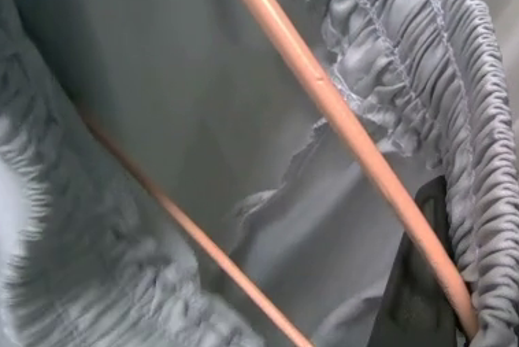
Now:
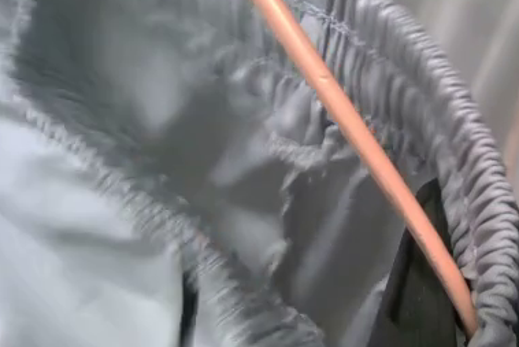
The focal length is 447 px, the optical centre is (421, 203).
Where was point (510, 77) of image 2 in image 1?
out of view
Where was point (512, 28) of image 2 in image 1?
out of view
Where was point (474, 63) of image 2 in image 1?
out of view
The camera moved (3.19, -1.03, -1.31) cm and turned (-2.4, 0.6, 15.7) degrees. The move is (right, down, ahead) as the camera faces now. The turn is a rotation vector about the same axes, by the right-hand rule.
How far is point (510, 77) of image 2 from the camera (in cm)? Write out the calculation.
Match in image 1: out of view, so can't triangulate
Depth by eye ≈ 108.3 cm
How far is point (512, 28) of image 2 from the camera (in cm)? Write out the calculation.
Match in image 1: out of view, so can't triangulate
Depth by eye ≈ 102.4 cm
